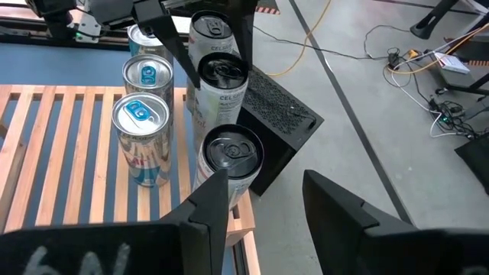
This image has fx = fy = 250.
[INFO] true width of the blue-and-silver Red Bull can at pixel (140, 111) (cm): 4.5
